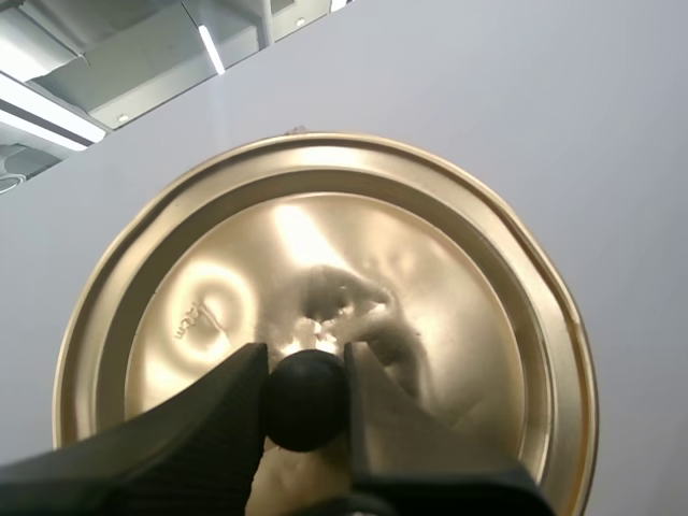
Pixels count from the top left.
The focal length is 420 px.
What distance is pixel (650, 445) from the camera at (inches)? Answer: 14.2 in
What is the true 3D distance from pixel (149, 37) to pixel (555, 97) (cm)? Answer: 84.8 cm
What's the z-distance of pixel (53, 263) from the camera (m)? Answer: 0.327 m
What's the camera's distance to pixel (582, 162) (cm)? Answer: 36.1 cm
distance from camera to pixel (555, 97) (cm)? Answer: 36.1 cm
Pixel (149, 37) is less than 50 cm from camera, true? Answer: no
